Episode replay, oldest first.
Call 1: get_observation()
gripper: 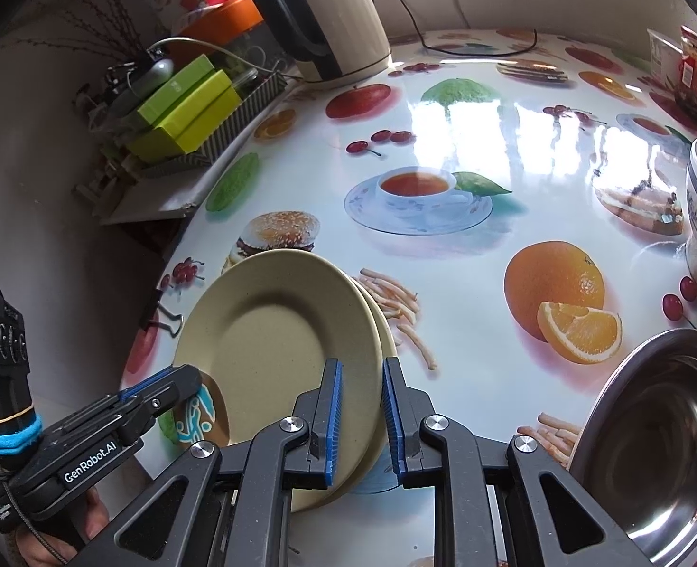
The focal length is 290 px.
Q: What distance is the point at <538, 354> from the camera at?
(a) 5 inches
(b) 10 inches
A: (a) 5 inches
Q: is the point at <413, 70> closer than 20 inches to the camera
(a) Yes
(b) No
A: (a) Yes
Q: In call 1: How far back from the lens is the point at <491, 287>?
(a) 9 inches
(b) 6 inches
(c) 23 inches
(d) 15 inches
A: (b) 6 inches
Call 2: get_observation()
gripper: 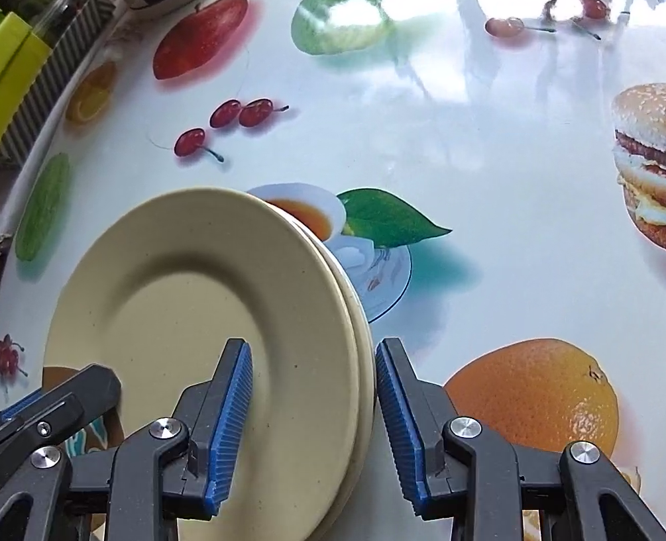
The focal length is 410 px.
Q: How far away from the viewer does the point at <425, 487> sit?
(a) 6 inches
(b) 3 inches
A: (b) 3 inches
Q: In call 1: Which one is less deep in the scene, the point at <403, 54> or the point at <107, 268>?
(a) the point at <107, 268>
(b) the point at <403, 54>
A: (b) the point at <403, 54>
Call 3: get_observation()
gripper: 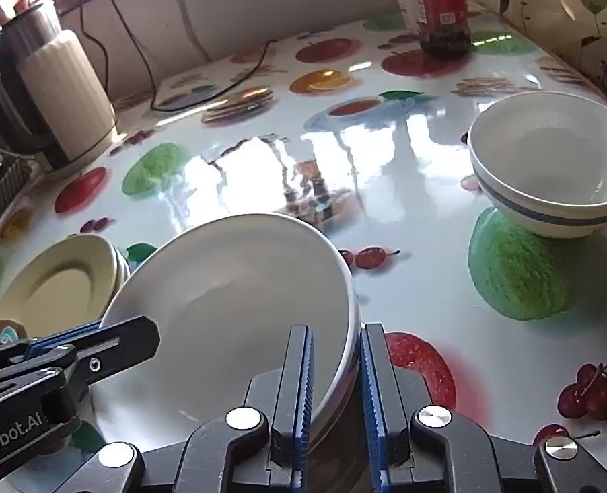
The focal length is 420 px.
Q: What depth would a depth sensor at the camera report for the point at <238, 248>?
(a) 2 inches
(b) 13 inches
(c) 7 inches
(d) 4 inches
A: (c) 7 inches
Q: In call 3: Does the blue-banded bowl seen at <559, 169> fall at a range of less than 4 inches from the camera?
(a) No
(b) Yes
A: (a) No
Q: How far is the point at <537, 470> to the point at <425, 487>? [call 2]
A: 1 inch
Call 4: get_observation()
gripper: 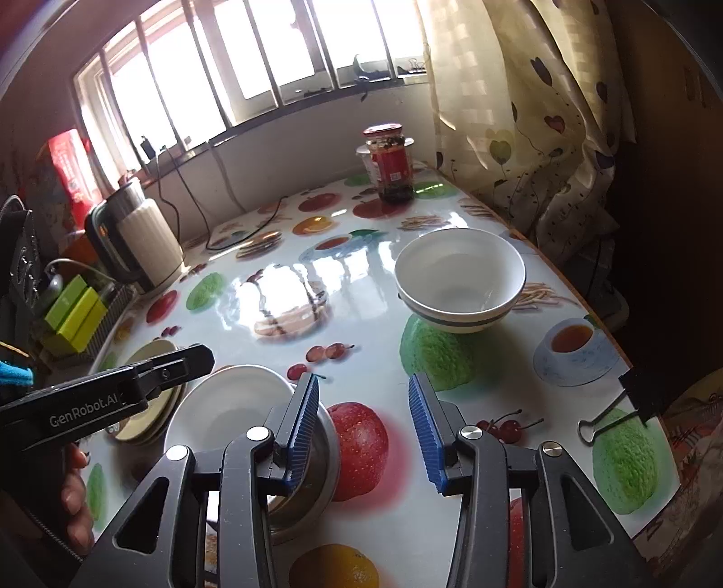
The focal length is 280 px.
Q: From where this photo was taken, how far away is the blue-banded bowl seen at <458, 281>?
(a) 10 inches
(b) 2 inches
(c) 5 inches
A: (a) 10 inches
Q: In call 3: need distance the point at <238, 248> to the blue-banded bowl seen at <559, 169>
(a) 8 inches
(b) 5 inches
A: (a) 8 inches
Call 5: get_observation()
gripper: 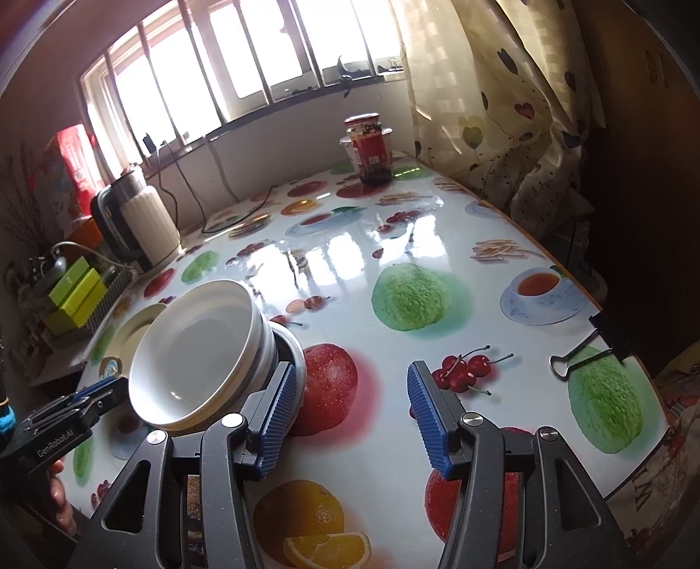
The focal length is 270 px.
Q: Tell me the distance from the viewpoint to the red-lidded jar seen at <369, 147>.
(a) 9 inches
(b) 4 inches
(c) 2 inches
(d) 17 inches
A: (d) 17 inches
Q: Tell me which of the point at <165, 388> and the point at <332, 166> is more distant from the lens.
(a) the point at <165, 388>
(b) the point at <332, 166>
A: (b) the point at <332, 166>
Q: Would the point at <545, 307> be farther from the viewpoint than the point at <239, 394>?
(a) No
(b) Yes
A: (b) Yes
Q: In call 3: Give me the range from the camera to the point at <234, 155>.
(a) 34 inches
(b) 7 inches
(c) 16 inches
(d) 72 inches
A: (c) 16 inches
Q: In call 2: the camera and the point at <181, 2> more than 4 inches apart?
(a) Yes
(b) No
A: (a) Yes
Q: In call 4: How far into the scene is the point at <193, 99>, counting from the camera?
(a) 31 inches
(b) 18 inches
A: (b) 18 inches
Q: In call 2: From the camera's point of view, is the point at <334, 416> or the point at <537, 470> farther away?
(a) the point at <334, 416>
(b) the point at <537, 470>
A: (a) the point at <334, 416>
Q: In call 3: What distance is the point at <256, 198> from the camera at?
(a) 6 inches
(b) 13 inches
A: (b) 13 inches
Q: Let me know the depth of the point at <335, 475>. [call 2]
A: 4 inches
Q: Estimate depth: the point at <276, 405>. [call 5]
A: 3 inches
